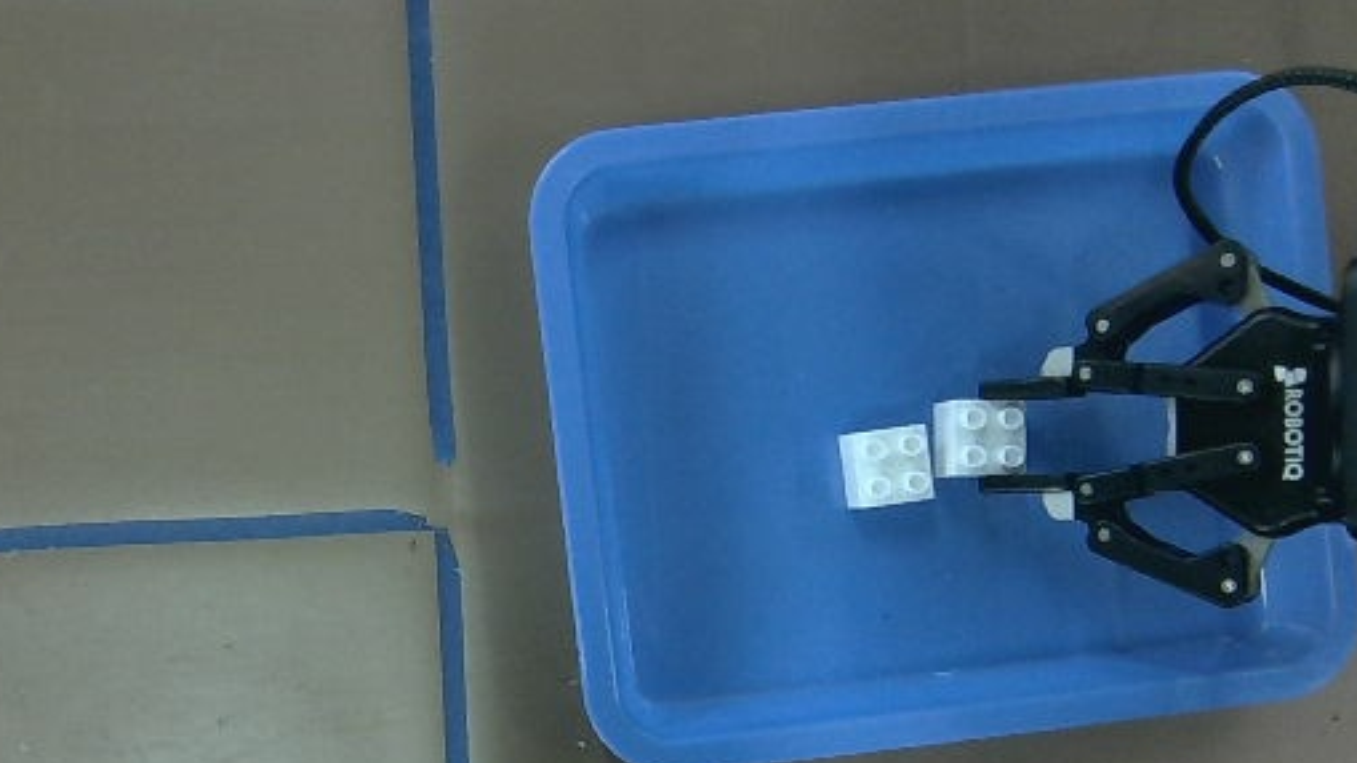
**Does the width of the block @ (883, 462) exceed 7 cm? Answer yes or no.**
no

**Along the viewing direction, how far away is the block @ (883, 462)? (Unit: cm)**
52.1 cm

